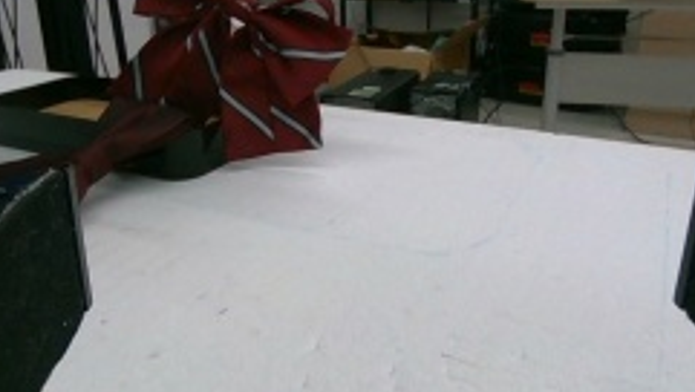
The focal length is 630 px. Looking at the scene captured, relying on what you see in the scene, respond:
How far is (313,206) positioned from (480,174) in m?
0.105

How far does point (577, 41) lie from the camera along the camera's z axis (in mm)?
2550

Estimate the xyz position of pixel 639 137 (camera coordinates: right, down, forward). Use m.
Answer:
(1.114, -0.229, 2.448)

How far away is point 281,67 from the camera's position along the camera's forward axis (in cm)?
36.0

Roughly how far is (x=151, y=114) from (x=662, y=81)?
1754 millimetres

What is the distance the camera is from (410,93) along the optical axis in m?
1.859

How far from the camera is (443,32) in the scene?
116.81 inches

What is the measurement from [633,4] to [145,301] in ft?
4.341

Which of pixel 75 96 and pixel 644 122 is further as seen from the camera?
pixel 644 122

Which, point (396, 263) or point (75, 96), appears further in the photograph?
point (75, 96)

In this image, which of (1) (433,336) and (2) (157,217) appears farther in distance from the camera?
(2) (157,217)

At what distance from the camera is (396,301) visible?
251mm

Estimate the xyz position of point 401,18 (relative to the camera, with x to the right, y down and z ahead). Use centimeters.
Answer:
(29.2, -95.8, 335.2)

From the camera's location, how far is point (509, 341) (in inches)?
8.92

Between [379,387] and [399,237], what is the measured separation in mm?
106

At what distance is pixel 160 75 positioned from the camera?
0.377 meters

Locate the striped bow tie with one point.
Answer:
[228, 58]

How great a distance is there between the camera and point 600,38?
8.238 ft
